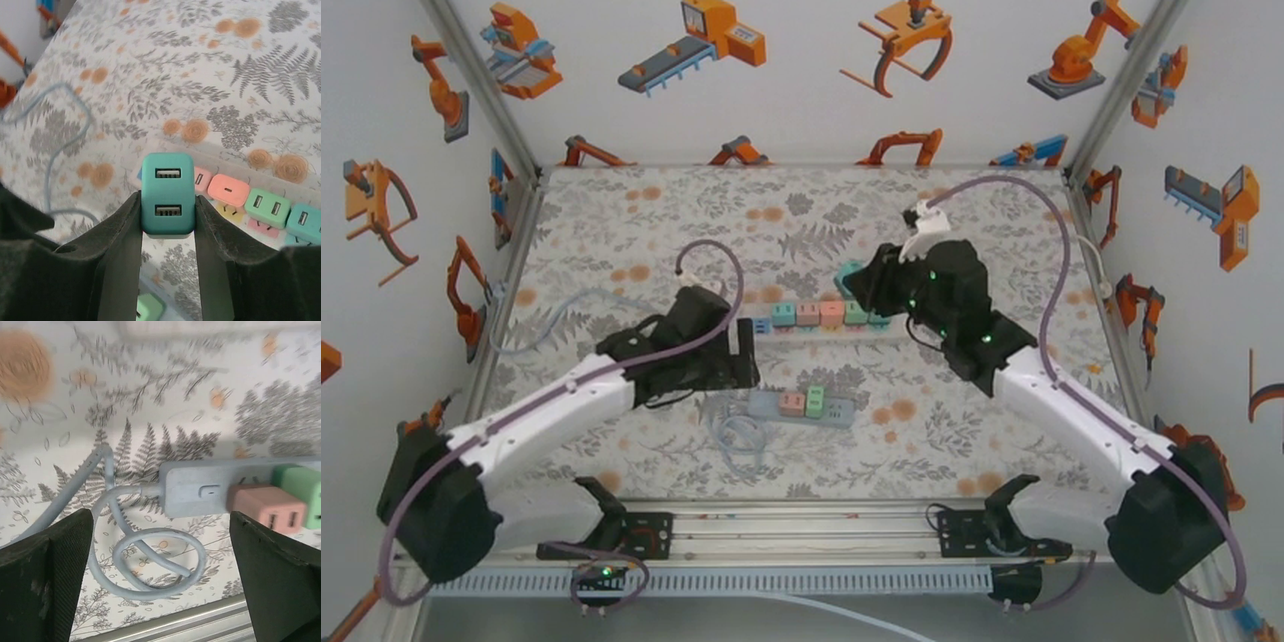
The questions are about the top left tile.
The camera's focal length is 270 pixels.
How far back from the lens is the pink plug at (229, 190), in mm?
Around 288 mm.
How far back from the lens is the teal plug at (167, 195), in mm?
Around 132 mm.
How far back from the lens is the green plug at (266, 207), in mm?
Around 263 mm.
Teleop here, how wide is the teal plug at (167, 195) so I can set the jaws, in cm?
Around 2.6 cm.
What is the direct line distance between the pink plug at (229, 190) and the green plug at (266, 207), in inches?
Around 1.7 in.
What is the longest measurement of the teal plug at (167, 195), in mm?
Around 42 mm.
